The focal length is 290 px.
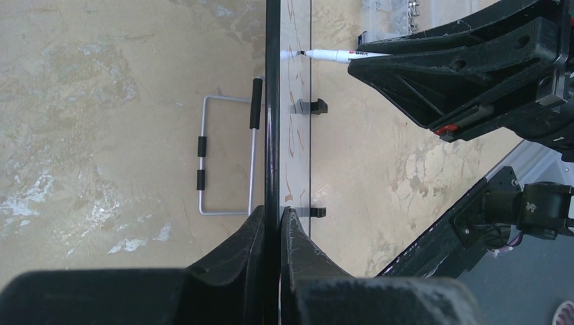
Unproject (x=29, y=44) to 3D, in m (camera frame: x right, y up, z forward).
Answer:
(-0.282, 0.130, 0.309)

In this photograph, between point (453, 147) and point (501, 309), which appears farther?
point (501, 309)

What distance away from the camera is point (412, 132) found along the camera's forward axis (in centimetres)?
51.3

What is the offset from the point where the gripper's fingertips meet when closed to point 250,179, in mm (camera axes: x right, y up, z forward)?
(-48, 4, 247)

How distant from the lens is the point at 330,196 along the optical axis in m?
0.449

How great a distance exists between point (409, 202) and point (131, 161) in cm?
43.7

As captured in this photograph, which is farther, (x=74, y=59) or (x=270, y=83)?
(x=74, y=59)

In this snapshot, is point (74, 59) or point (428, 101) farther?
point (74, 59)

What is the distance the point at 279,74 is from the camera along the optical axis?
0.416 feet

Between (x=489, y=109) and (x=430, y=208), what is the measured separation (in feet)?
1.245

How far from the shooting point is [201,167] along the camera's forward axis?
1.225 feet

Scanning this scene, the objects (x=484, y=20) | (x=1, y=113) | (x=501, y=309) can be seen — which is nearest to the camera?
(x=484, y=20)

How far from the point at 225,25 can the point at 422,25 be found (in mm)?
349

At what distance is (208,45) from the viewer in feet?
1.246

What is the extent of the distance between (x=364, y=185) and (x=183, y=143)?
0.284 metres

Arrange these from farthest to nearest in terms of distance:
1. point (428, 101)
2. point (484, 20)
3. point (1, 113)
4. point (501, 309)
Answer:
point (501, 309)
point (1, 113)
point (428, 101)
point (484, 20)

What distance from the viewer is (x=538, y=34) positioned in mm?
152

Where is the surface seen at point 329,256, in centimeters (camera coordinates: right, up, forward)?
(5.9, -14.1, 44.9)

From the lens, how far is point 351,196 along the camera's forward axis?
46.4 centimetres

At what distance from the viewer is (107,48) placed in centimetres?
33.6

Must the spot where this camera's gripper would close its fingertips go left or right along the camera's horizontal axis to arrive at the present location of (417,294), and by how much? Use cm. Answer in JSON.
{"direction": "right", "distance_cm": 2.2}

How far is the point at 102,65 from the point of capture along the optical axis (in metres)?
0.334

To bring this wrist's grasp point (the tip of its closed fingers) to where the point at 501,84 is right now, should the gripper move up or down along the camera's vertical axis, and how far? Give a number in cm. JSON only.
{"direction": "up", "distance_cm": 7.2}

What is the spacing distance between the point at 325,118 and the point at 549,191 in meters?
0.374

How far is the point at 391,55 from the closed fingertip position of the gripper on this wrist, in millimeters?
152

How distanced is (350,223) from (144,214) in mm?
295

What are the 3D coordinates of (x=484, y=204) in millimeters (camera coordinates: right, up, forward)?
(377, -77, 562)
